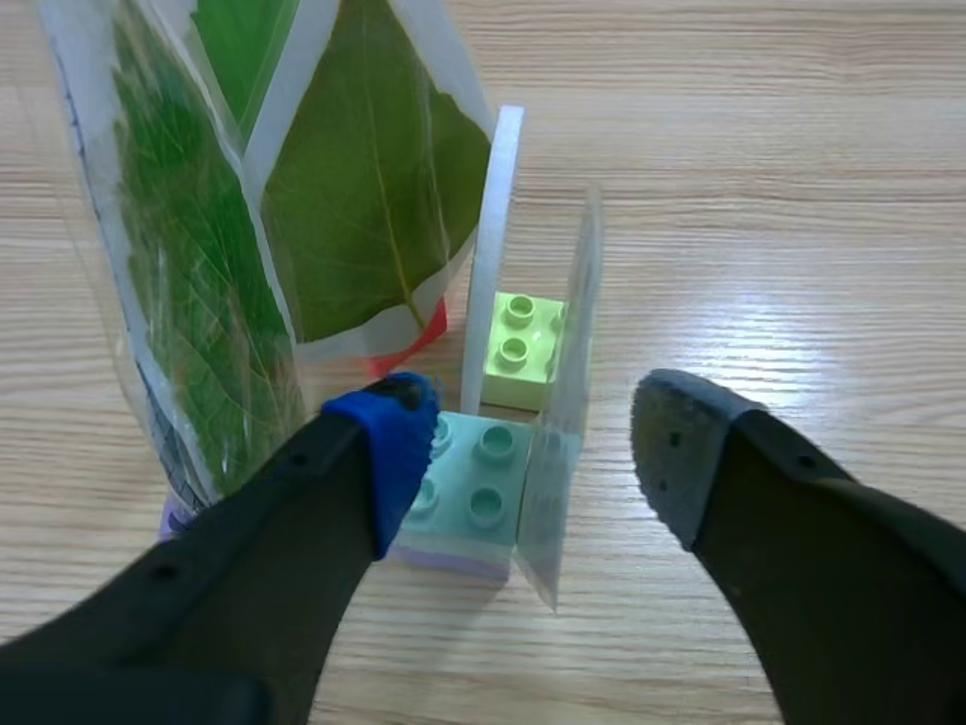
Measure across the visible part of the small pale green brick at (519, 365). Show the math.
Actual span ≈ 3.6 cm
Edge pixels: (513, 406), (531, 296)
Span in pixels = √((531 - 513)² + (406 - 296)²) = 111 px
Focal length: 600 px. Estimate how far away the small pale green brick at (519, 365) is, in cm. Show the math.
Distance from the camera = focal length · actual span / span in pixels = 600 · 3.6 / 111 = 19.5 cm
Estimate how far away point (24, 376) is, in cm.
20.8
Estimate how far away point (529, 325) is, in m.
0.19
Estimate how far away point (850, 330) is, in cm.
21.2
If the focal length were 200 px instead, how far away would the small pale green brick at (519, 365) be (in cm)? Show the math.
Distance from the camera = focal length · actual span / span in pixels = 200 · 3.6 / 111 = 6.5 cm
